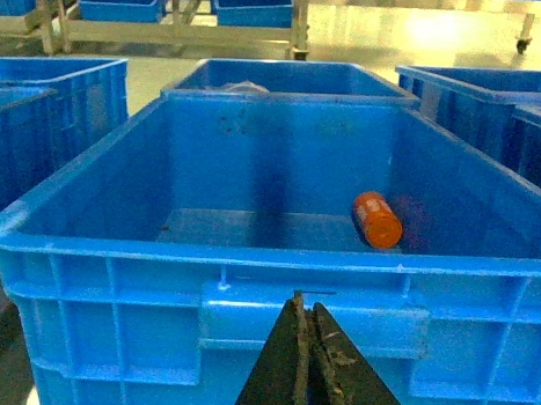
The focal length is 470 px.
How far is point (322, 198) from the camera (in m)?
0.636
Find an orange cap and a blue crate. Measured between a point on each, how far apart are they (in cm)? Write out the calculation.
Orange cap: at (381, 225), depth ≈ 55.4 cm
Blue crate: at (152, 262), depth ≈ 21.2 cm
Difference across the image ≈ 20.3 cm
Depth difference = 55.4 − 21.2 = 34.2 cm
Straight-line distance = √(difference across the image² + depth difference²) = √(20.3² + 34.2²) = 39.8 cm
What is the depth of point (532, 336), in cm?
22.6
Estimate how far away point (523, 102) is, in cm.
62.1
